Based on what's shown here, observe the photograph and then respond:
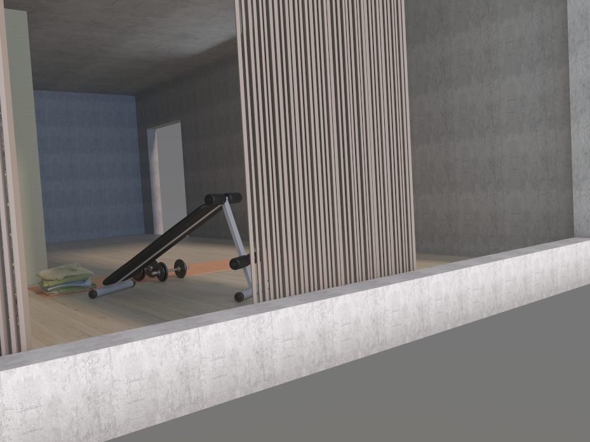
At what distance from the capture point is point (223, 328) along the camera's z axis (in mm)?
2165

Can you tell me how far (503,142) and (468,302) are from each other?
7.80ft

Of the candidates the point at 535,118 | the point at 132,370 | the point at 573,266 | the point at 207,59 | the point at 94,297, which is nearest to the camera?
the point at 132,370

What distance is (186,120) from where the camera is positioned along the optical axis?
31.6 feet

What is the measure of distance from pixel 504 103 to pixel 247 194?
3.37 meters

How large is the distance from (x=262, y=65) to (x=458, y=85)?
10.9 feet

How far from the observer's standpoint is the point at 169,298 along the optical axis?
413 cm

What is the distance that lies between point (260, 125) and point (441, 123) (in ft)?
11.3

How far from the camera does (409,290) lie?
9.28 feet

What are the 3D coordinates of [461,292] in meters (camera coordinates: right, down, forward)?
(0.91, 0.39, 3.09)

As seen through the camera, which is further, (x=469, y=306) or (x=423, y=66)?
(x=423, y=66)

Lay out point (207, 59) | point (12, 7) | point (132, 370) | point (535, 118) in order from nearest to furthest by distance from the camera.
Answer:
point (132, 370), point (535, 118), point (12, 7), point (207, 59)

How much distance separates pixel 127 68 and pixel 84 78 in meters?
1.05

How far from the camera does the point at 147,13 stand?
6.21m

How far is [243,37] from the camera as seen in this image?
2456 millimetres

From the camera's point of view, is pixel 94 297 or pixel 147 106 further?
pixel 147 106

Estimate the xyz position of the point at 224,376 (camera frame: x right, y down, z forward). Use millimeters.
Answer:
(-271, 598, 2171)

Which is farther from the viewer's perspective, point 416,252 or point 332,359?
point 416,252

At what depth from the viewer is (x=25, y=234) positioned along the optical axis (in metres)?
5.19

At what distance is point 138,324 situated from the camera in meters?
3.36

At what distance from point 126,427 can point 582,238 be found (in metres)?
3.57

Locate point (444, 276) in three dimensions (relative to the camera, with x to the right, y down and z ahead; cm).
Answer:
(79, 30, 300)

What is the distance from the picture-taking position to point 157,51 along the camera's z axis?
7.88m
